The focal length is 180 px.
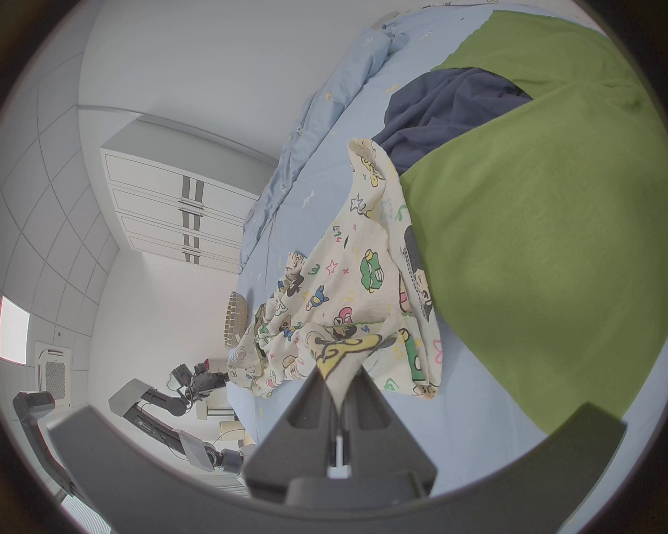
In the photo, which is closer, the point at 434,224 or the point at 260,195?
the point at 434,224

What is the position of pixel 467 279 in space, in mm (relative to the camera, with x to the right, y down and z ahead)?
(79, 7, 91)

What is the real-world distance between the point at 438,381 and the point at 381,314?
7.8 cm

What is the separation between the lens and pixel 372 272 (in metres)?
0.182

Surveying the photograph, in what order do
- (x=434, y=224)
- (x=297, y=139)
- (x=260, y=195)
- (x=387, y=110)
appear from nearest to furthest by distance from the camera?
(x=434, y=224) → (x=387, y=110) → (x=297, y=139) → (x=260, y=195)

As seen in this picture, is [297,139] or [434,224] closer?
[434,224]

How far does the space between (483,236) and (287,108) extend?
1715 millimetres

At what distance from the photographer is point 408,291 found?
140mm

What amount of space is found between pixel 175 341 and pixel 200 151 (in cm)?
294.5

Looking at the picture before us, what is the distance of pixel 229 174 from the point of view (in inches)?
48.97

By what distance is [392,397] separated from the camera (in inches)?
5.73

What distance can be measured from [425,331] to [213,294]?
3094 millimetres

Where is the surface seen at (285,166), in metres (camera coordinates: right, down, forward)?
(-0.190, -0.405, 0.656)

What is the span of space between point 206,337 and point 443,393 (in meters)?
3.491

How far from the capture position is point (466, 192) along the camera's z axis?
0.090m

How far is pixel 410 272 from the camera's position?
0.407 feet

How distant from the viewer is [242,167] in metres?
1.349

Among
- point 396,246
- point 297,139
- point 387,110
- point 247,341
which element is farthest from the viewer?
point 297,139

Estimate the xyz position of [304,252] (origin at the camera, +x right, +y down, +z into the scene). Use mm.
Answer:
(-62, -32, 390)

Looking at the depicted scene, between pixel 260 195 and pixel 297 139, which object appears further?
pixel 260 195

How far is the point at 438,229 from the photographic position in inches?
4.20

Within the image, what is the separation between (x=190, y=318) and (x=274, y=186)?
291.5 centimetres

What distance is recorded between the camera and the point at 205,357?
2580mm
